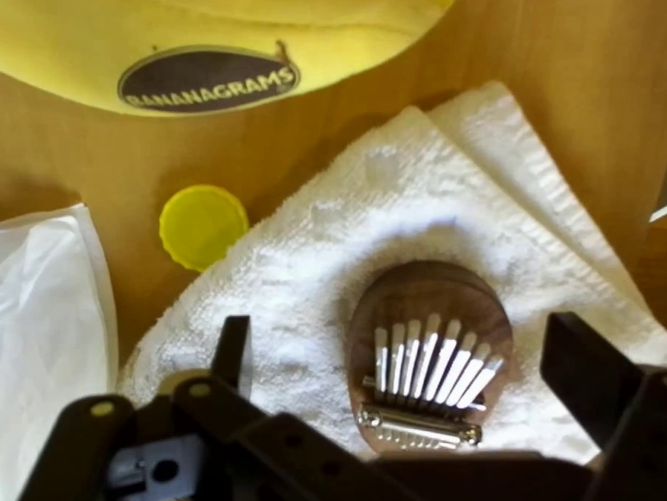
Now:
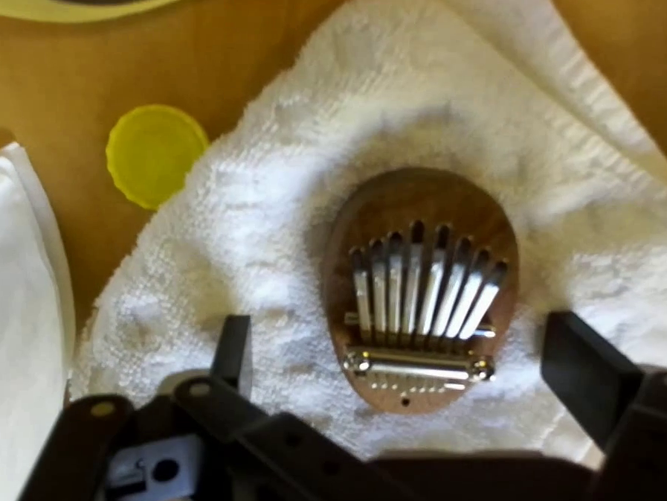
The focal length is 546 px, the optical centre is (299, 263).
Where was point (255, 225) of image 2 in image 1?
[284, 298]
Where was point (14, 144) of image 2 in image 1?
[80, 204]
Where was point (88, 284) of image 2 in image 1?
[132, 327]
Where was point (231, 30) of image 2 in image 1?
[277, 130]
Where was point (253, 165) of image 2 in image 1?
[288, 253]
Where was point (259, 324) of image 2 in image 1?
[278, 377]
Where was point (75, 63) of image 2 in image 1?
[141, 143]
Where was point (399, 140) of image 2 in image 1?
[411, 242]
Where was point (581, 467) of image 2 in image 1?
on the gripper
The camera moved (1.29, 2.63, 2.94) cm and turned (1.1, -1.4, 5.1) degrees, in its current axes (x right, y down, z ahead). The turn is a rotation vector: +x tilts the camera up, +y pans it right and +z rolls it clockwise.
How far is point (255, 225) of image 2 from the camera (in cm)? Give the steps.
Same point in image 1: (284, 298)
Lens distortion: small
With the camera's turn undone = (284, 298) rotated by (-1.1, 1.4, -5.1) degrees = (301, 309)
Parallax in y = 309 − 225 = 84 px
Pixels from centre = 309 − 263 = 46 px
Depth = (focal length × move down − pixels from centre × move ahead) ÷ parallax = (546 × 2.63 − 46 × 2.94) ÷ 84 = (1435.98 − 135.24) ÷ 84 = 1300.74 ÷ 84 = 15.5 cm
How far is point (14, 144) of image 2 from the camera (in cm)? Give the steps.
Same point in image 1: (80, 204)
Lens distortion: small
With the camera's turn undone = (80, 204) rotated by (-1.1, 1.4, -5.1) degrees = (92, 234)
Parallax in y = 234 − 144 = 90 px
Pixels from centre = 234 − 263 = -29 px
Depth = (focal length × move down − pixels from centre × move ahead) ÷ parallax = (546 × 2.63 − (-29) × 2.94) ÷ 90 = (1435.98 − (-85.26)) ÷ 90 = 1521.24 ÷ 90 = 16.9 cm
